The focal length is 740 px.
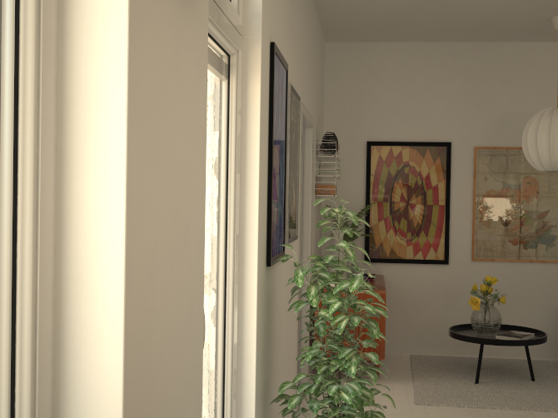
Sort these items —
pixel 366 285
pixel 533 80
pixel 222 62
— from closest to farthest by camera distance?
pixel 222 62 → pixel 366 285 → pixel 533 80

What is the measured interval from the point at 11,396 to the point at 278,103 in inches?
92.6

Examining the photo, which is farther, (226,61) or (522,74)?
(522,74)

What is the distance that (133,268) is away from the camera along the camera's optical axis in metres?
1.46

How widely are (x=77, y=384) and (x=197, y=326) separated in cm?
61

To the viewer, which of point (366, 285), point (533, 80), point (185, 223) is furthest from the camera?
point (533, 80)

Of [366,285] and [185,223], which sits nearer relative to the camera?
[185,223]

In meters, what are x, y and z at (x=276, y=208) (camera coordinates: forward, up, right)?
(3.50, 0.00, -0.01)

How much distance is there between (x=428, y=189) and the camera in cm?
682

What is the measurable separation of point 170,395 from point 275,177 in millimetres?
1788

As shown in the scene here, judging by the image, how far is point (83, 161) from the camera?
142cm

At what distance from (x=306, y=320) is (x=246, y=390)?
2.57 meters

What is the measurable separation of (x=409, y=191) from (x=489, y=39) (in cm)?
155

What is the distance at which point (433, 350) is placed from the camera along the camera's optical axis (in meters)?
6.83

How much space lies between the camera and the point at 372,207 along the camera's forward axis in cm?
688

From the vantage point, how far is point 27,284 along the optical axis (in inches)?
53.3

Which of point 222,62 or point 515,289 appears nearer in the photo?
point 222,62

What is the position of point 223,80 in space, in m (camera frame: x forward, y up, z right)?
(2.88, 0.50, -0.21)

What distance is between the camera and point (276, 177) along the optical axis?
3479 millimetres

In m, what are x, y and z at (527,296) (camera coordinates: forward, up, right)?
(6.73, -0.80, 2.29)

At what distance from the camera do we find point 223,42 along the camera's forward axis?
9.11ft

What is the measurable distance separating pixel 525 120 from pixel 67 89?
5960mm

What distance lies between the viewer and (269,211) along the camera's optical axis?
329 cm
